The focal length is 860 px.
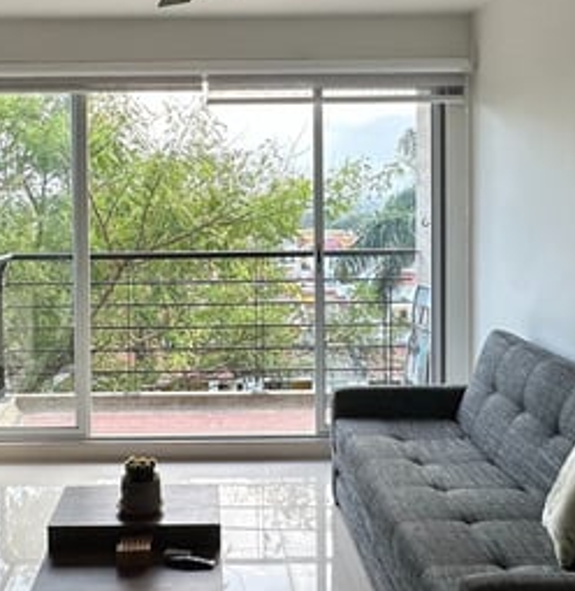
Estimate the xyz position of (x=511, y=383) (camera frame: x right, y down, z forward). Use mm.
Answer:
(894, 346, 3619)

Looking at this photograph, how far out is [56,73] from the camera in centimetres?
440

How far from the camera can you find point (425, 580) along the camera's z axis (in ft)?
8.02

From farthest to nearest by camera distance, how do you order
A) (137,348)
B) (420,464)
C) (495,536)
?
(137,348), (420,464), (495,536)

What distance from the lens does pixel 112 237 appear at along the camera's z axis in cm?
485

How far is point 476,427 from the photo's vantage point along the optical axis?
146 inches

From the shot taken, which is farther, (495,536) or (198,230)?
(198,230)

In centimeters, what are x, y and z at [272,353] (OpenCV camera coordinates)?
(-10, 33, 508)

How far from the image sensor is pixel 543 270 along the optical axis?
388cm

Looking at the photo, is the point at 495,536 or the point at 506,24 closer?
the point at 495,536

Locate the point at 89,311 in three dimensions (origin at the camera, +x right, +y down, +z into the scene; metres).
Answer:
(-1.14, 0.09, 4.84)

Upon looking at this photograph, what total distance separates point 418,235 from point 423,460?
186 cm

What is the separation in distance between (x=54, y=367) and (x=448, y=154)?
100 inches

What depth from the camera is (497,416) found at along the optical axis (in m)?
3.57

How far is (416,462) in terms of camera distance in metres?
3.45

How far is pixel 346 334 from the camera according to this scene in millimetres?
5092

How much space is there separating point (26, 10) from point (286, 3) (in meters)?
1.33

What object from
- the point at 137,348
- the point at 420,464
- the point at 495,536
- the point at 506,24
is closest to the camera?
the point at 495,536

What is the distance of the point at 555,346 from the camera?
377 centimetres

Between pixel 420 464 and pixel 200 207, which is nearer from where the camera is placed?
pixel 420 464

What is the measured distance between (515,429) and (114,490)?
156cm

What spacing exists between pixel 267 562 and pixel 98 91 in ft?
8.41

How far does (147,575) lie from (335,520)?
4.47 ft
